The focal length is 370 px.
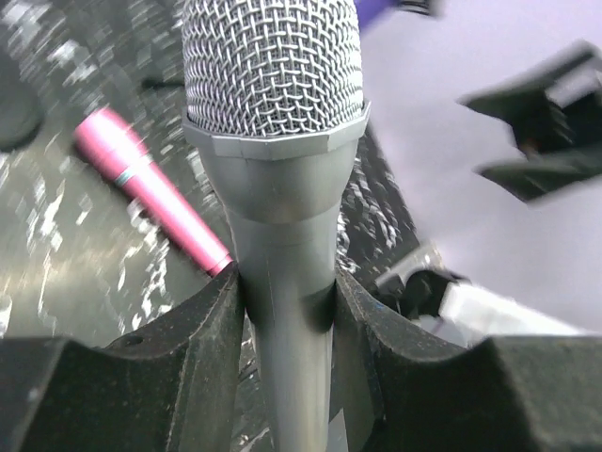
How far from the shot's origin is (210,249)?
41.6 cm

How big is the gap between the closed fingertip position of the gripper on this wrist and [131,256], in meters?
0.29

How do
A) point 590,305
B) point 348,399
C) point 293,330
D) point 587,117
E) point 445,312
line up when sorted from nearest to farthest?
point 348,399 < point 293,330 < point 587,117 < point 445,312 < point 590,305

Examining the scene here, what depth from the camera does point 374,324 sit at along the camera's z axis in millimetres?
86

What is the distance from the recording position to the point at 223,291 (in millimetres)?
111

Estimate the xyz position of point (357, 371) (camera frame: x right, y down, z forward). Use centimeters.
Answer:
(1.5, 3.3, 8.5)

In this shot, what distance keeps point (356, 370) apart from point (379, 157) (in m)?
0.74

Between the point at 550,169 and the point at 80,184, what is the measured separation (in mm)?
458

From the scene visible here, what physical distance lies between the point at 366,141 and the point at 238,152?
0.72 meters

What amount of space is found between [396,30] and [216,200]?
1.821ft

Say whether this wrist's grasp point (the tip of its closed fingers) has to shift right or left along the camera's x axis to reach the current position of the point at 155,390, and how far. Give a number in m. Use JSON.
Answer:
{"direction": "left", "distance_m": 0.017}

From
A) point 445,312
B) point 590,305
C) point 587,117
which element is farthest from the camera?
point 590,305

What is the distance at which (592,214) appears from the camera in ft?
2.10

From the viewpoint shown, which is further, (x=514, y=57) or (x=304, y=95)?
(x=514, y=57)

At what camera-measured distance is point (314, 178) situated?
9.0 centimetres

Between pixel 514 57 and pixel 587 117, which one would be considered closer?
pixel 587 117

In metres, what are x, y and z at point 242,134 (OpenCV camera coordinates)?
(-0.012, -0.021, 0.082)

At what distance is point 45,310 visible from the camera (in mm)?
322

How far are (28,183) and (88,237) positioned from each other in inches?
2.84

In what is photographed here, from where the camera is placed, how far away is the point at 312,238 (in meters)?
0.10

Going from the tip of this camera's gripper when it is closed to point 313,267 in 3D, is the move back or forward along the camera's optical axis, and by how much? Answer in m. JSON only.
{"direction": "back", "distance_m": 0.037}

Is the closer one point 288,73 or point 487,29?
point 288,73

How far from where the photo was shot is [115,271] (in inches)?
14.54

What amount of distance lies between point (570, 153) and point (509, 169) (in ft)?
0.27

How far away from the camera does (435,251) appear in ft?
2.69

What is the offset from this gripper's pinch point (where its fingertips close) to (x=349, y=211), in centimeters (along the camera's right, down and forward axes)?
(10.0, -4.9, 50.5)

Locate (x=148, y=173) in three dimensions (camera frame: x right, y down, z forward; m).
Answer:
(-0.154, -0.058, 0.388)
